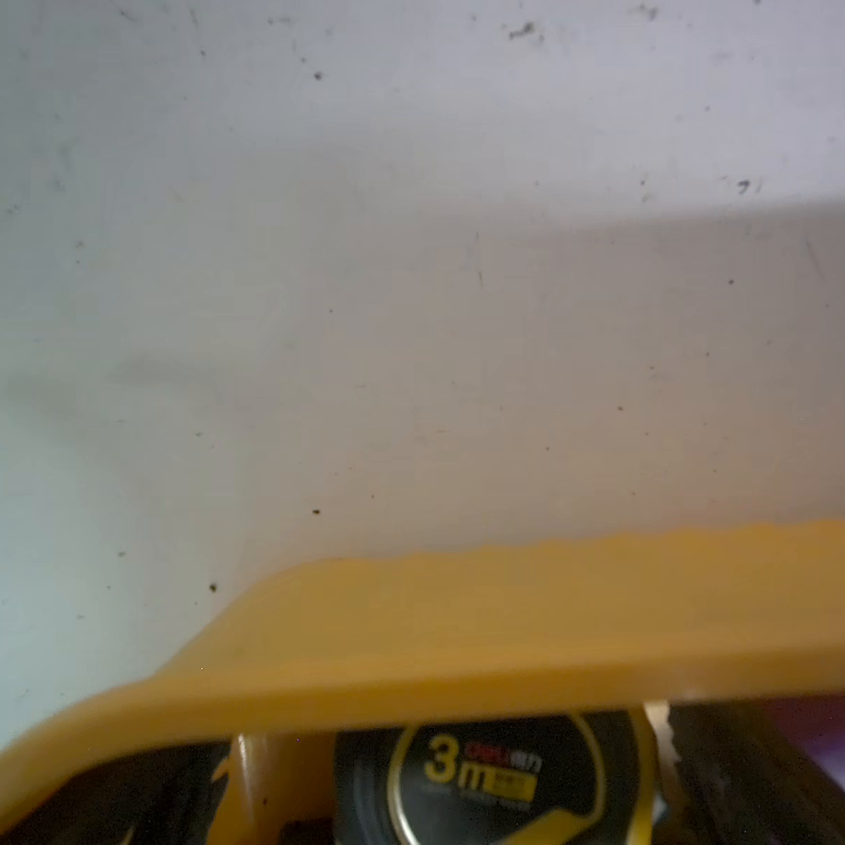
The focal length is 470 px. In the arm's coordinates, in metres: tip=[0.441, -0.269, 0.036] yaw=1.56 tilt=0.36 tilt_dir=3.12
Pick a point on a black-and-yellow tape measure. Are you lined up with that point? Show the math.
Black-and-yellow tape measure: pixel (546, 779)
Where the gripper would land: (451, 685)
Offset right in the picture ≈ 0.017 m
Offset up in the picture ≈ -0.009 m
Picture right, in the arm's axes = (cos(yaw), sin(yaw)) = (cos(1.56), sin(1.56)) = (0.011, 1.000)
Picture up, in the arm's axes = (-sin(yaw), cos(yaw)) = (-1.000, 0.011)
Move = offset right × picture right + offset up × picture up = 0.017 × (0.011, 1.000) + (-0.009) × (-1.000, 0.011) = (0.009, 0.017) m
Target = tip + move = (0.441, -0.269) + (0.009, 0.017) = (0.450, -0.252) m
Distance to move = √(0.009² + 0.017²) = 0.019 m
Lined up (within 0.02 m)? 0.019 < 0.02, so yes
